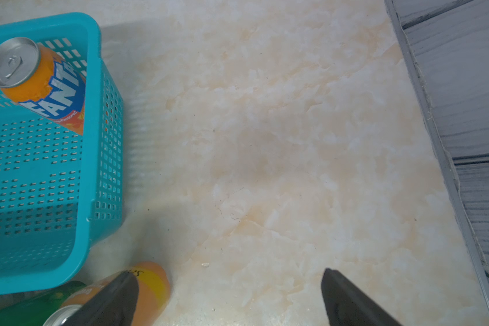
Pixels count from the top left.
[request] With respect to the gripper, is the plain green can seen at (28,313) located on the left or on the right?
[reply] Left
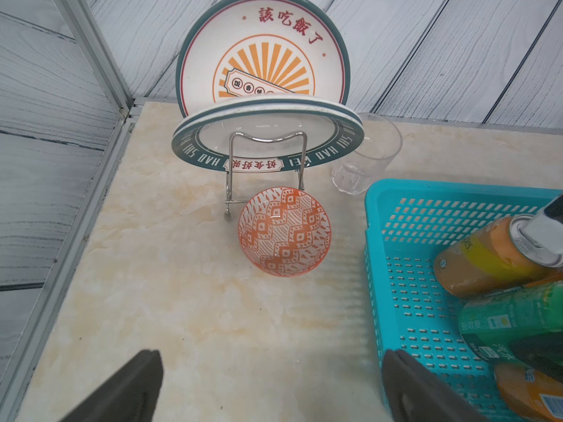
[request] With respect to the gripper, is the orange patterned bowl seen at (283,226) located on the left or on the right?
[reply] Right
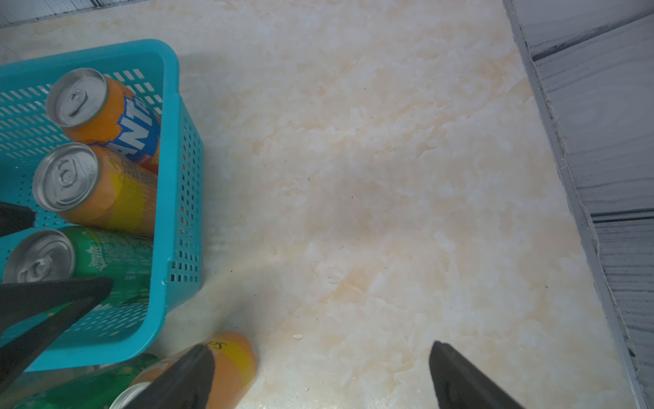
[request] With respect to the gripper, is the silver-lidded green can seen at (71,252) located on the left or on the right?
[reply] Left
